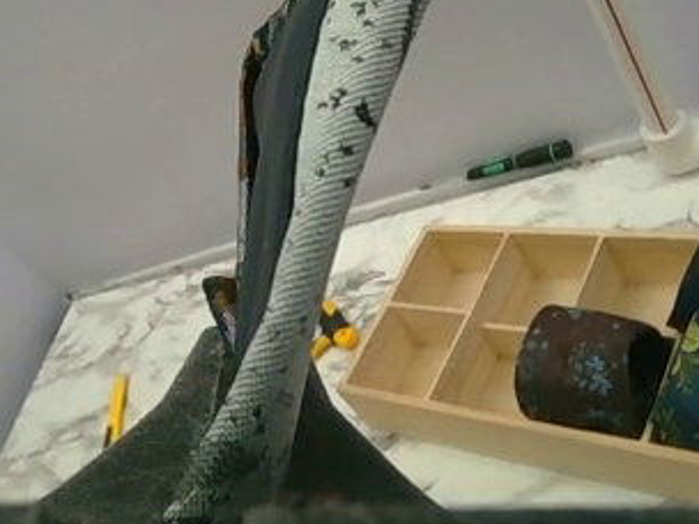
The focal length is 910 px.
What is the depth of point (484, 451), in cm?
61.1
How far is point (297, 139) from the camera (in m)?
0.088
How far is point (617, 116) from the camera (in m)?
0.756
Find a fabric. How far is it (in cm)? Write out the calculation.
Location: (592, 366)
Opposite edges: (581, 426), (602, 313)
Size in the image = √((602 − 581)² + (426 − 313)²) = 115 px
Actual size ≈ 6.6 cm
Depth = focal length × actual size ÷ size in the image = 910 × 6.6 ÷ 115 = 52.2 cm
